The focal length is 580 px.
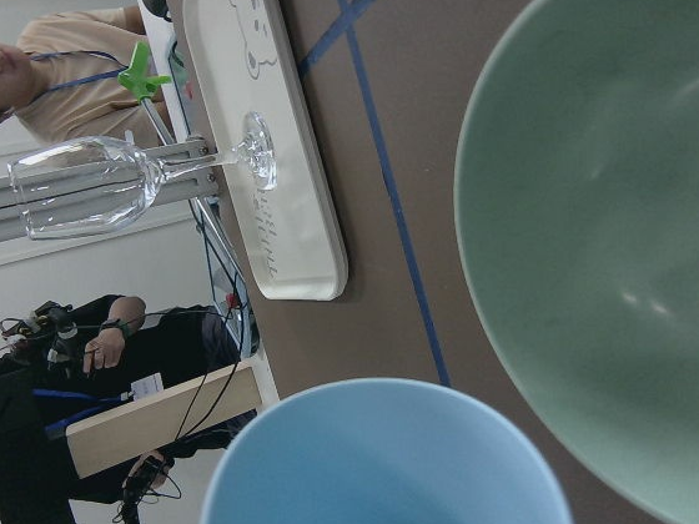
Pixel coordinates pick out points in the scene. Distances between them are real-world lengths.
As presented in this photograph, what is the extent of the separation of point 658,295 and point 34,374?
1.366 meters

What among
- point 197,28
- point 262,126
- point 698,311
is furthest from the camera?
point 197,28

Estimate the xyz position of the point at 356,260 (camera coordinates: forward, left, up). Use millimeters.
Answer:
(404, -5, 1)

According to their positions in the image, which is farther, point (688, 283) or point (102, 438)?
point (102, 438)

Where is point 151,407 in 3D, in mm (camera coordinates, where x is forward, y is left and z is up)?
(1212, 414, -305)

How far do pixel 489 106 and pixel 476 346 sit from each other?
16.8cm

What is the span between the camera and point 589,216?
0.619 ft

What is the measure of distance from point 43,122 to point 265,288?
1237mm

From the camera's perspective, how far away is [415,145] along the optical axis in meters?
0.302

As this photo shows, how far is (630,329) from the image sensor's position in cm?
18.6

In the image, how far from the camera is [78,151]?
435 mm

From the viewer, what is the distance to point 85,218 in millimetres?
447

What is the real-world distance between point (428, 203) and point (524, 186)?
0.124 meters

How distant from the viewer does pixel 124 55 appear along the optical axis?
5.224ft

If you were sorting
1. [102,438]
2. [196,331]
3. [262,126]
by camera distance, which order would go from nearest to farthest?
[262,126]
[102,438]
[196,331]

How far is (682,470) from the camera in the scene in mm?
156

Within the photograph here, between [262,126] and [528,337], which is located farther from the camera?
[262,126]

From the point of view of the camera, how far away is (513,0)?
0.219 meters

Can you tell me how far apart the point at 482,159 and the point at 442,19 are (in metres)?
0.110

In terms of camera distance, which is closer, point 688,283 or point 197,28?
point 688,283

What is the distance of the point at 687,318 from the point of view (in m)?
0.177

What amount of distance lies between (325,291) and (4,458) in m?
0.979

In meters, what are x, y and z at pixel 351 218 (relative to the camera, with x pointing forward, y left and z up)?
(0.394, -0.001, 0.029)
